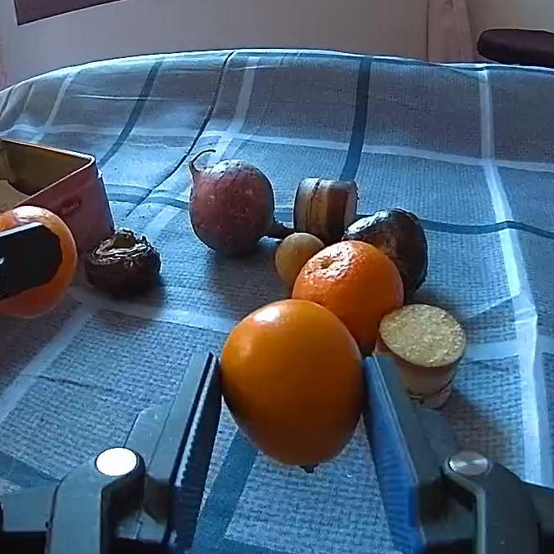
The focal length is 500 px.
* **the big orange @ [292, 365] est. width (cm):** 3.2
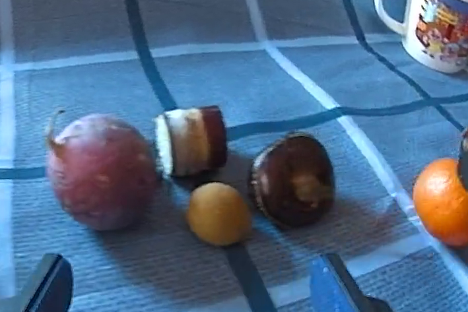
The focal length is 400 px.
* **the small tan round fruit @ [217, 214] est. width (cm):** 2.8
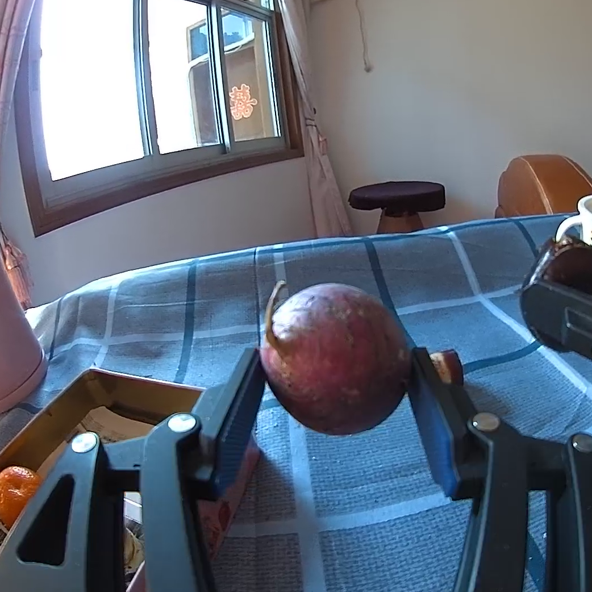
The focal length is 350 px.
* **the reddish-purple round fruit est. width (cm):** 4.6
